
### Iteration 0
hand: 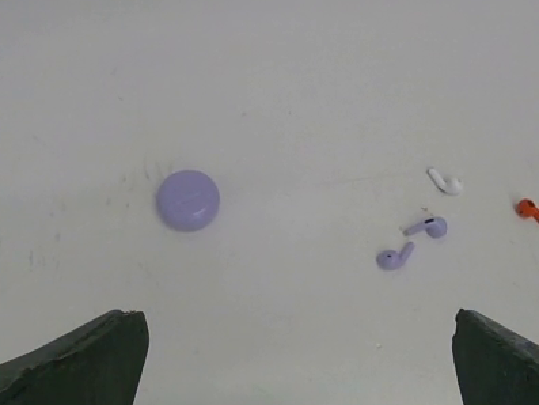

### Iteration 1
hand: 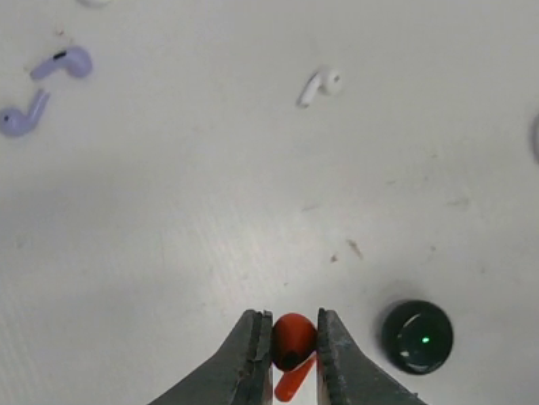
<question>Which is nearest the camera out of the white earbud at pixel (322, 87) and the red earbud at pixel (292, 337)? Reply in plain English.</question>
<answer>The red earbud is closest.</answer>
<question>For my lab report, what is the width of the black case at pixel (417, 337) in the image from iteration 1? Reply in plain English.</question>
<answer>The black case at pixel (417, 337) in the image from iteration 1: about 1.9 inches.</answer>
